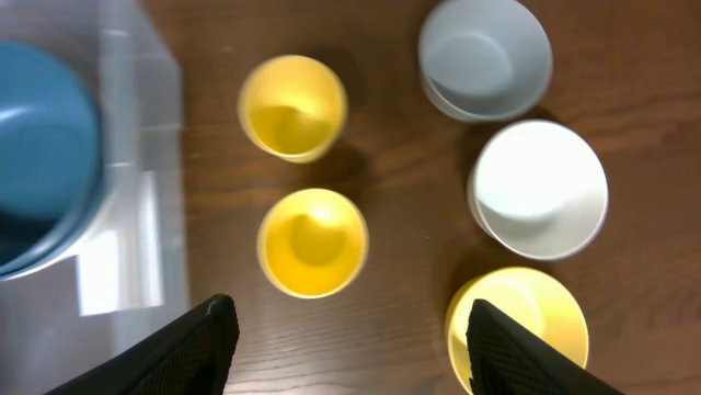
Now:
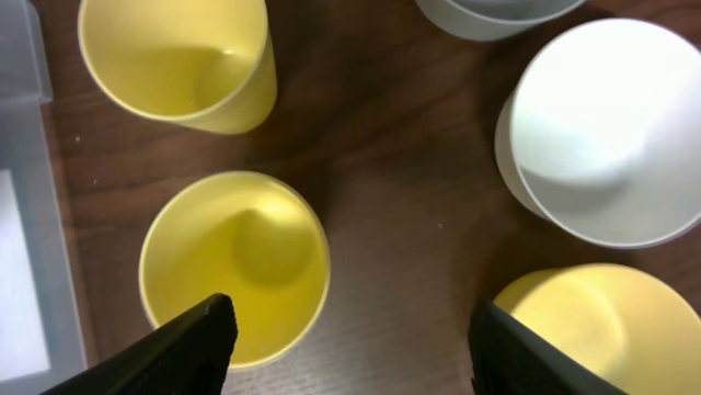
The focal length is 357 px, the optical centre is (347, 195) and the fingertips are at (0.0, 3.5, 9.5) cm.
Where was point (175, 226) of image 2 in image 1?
[277, 220]
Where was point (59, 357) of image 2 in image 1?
[170, 297]
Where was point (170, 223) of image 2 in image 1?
[276, 218]
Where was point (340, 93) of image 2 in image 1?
[373, 144]
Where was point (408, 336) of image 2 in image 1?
[398, 309]
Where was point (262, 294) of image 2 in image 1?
[308, 270]
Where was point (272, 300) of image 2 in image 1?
[315, 273]
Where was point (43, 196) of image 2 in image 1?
[171, 191]
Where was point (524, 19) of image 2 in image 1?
[489, 112]
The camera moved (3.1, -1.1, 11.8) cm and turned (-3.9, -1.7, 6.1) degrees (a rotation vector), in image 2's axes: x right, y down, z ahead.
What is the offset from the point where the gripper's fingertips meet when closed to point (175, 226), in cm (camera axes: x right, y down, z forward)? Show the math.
Match in image 1: (277, 220)
Lens distortion: small
Corrected for the turn = (277, 220) rotated by (3.9, 1.7, -6.1) degrees = (290, 202)
Parallax in x = 290 - 175 = 115 px
Pixels from centre = 290 - 347 = -57 px
Depth = (focal length * move right - pixels from centre * move ahead) / parallax = (357 * 3.1 - (-57) * 11.8) / 115 = (1106.7 - (-672.6)) / 115 = 1779.3 / 115 = 15.5 cm
Right of the camera = (x - centre x) * depth / focal length = (175 - 347) * 15.5 / 357 = -7.5 cm
Down from the camera = (y - centre y) * depth / focal length = (226 - 195) * 15.5 / 357 = 1.3 cm
From the fingertips = (right, down, depth) - fingertips = (-7.5, 1.3, 15.5) - (0.0, 3.5, 9.5) = (-7.5, -2.2, 6.0) cm
If I closed now, would that point be between the fingertips? no
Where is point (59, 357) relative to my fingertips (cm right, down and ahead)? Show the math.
Match in image 1: (170, 297)
Lens distortion: small
Corrected for the turn = (170, 297) rotated by (3.9, 1.7, -6.1) degrees = (196, 287)
Parallax in x = 196 - 59 = 137 px
Pixels from centre = 196 - 347 = -151 px
Depth = (focal length * move right - pixels from centre * move ahead) / parallax = (357 * 3.1 - (-151) * 11.8) / 137 = (1106.7 - (-1781.8)) / 137 = 2888.5 / 137 = 21.1 cm
Right of the camera ~ -17.2 cm
Down from the camera ~ 9.6 cm
From the fingertips = (right, down, depth) - fingertips = (-17.2, 9.6, 21.1) - (0.0, 3.5, 9.5) = (-17.2, 6.1, 11.6) cm
If I closed now, would that point be between the fingertips? no
